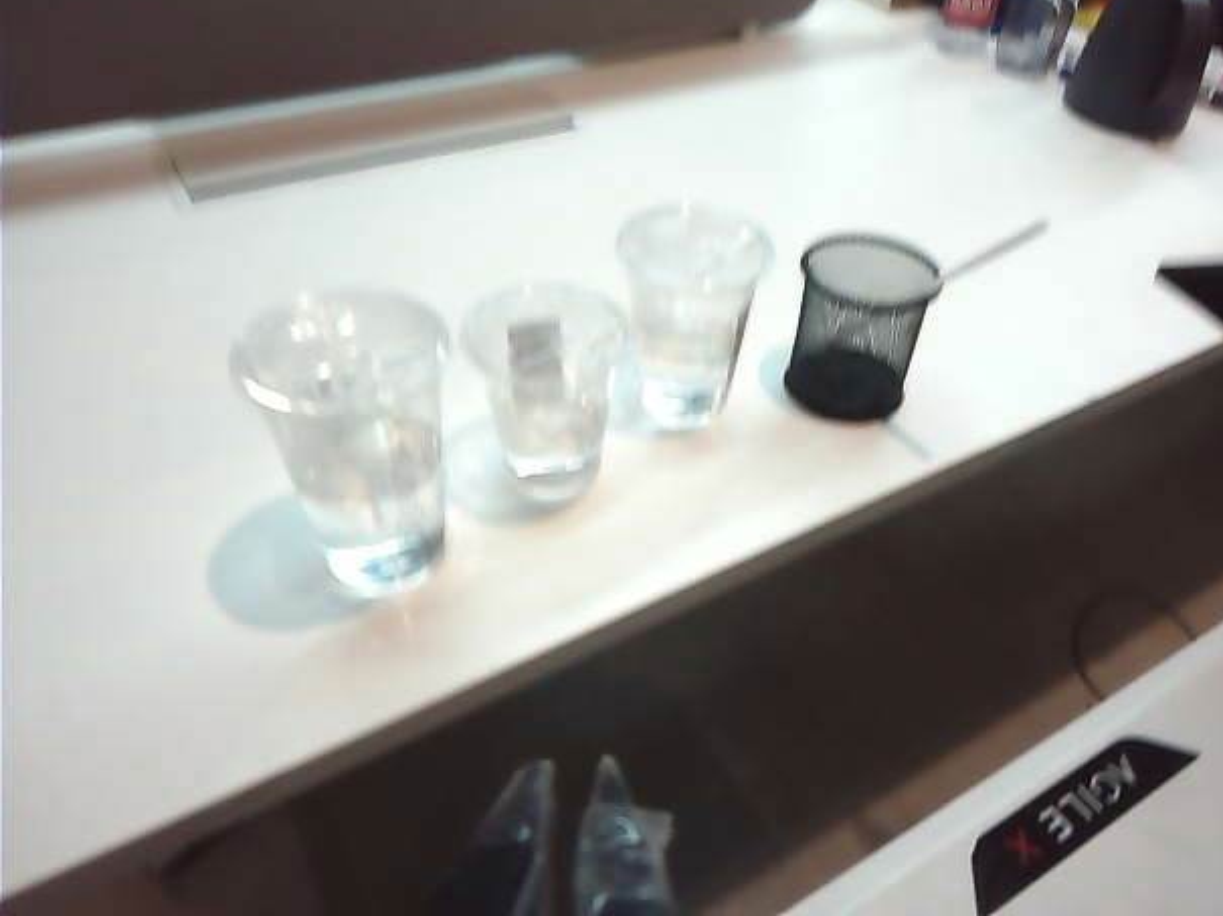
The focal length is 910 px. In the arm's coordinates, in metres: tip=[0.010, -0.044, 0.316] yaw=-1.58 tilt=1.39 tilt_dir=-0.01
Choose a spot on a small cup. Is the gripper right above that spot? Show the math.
Small cup: pixel (546, 340)
Spot straight below the gripper: below the image
Gap right in the image ≈ -0.054 m
Gap up in the image ≈ 0.372 m
Image right, in the arm's axes = (cos(yaw), sin(yaw)) = (cos(-1.58), sin(-1.58)) = (-0.009, -1.000)
Image up, in the arm's axes = (-sin(yaw), cos(yaw)) = (1.000, -0.009)
Move = gap right × image right + gap up × image up = -0.054 × (-0.009, -1.000) + 0.372 × (1.000, -0.009) = (0.372, 0.051) m
New position = tip + move = (0.010, -0.044) + (0.372, 0.051) = (0.382, 0.007) m
Distance to move = √(0.372² + 0.051²) = 0.375 m
Lined up (within 0.02 m)? 0.375 ≥ 0.02, so no
